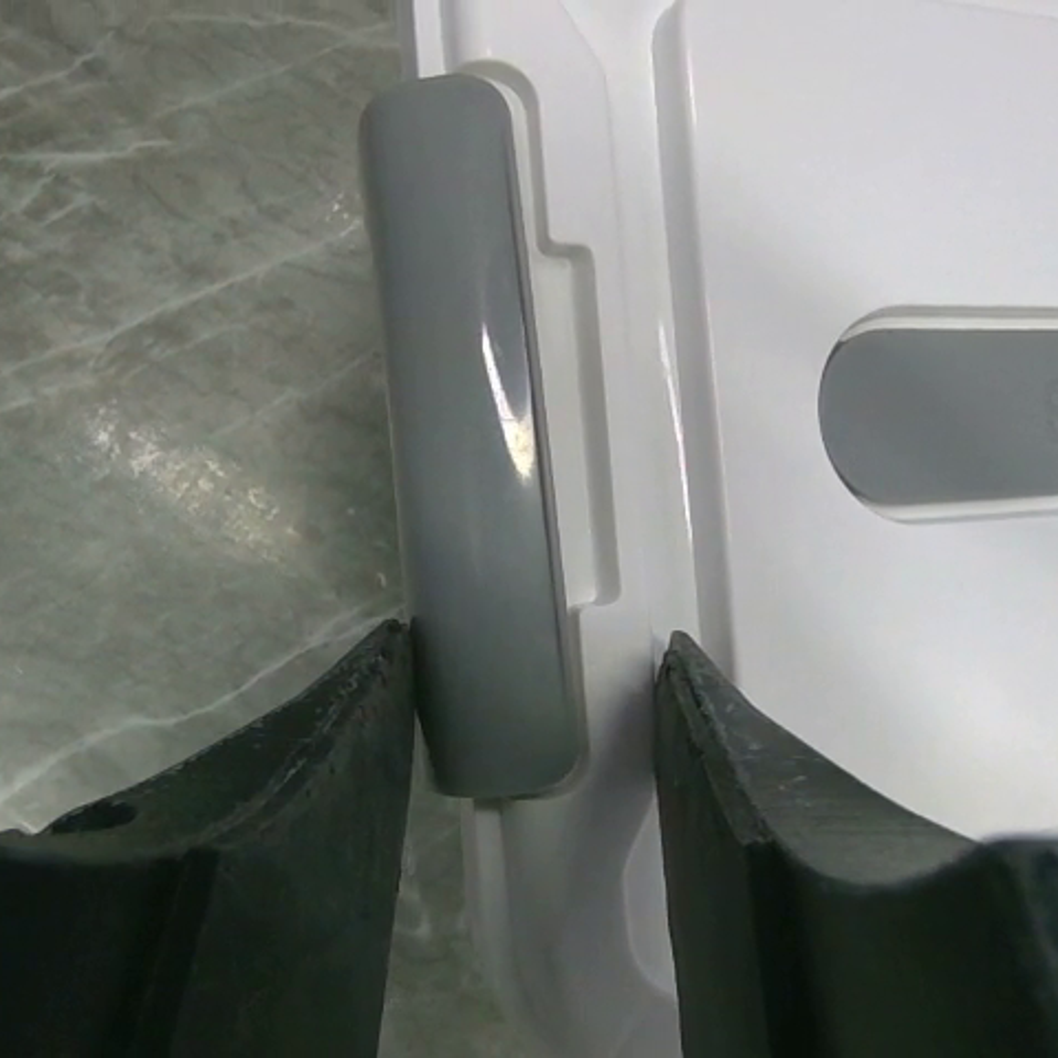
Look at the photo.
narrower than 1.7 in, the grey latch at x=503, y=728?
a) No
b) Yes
b
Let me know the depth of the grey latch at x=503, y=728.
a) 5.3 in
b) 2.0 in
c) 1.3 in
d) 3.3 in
a
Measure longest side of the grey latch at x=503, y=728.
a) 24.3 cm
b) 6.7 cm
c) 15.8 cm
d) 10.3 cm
d
